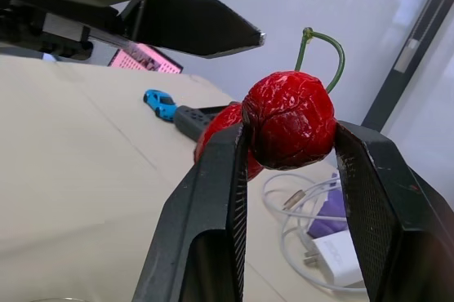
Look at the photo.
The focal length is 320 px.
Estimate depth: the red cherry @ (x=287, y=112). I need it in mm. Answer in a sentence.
Measured from the camera, the red cherry @ (x=287, y=112) is 91 millimetres away.
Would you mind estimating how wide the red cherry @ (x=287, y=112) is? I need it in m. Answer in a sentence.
The red cherry @ (x=287, y=112) measures 0.026 metres across.
